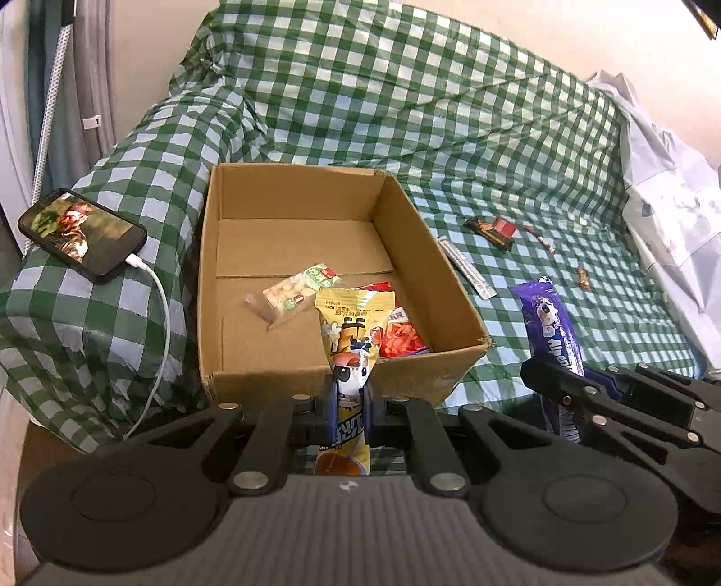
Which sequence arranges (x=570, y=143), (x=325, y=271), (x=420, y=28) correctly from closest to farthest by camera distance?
(x=325, y=271) < (x=420, y=28) < (x=570, y=143)

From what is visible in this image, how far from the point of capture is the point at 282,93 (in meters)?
0.64

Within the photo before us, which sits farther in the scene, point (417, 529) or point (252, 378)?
point (252, 378)

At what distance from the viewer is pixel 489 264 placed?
63.7 centimetres

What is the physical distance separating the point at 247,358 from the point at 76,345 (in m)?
0.19

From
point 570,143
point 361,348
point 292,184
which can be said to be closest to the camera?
point 361,348

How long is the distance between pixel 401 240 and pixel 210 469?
46.8 centimetres

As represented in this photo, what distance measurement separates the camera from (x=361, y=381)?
14.0 centimetres

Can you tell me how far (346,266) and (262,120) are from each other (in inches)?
17.52

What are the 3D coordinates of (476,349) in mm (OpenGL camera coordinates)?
(126, -48, -319)

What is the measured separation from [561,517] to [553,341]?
0.481 feet

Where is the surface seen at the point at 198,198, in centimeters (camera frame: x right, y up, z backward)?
(-20.2, 13.7, -39.9)

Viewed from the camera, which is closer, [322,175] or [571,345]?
[571,345]

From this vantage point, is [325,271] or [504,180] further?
[504,180]

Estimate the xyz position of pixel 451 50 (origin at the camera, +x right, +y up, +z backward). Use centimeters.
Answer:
(24.6, 61.1, -61.9)

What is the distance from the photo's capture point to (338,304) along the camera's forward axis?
0.542 ft

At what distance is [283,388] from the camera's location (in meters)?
0.27

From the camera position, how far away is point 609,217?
3.030 feet

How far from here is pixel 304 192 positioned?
1.702ft

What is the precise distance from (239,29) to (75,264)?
0.66m

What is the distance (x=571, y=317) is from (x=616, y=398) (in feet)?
1.78

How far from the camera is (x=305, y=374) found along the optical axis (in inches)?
10.48

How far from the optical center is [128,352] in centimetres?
24.2
